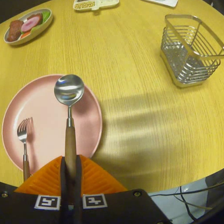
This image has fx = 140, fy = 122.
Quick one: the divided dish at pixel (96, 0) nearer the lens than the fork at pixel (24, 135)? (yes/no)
no
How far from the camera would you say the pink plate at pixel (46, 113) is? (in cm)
25.1cm
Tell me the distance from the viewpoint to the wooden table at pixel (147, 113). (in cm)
24.0cm
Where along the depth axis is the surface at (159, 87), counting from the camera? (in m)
0.251m
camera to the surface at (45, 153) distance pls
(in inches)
8.9in
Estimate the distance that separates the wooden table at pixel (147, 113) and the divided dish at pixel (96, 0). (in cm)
47.1cm
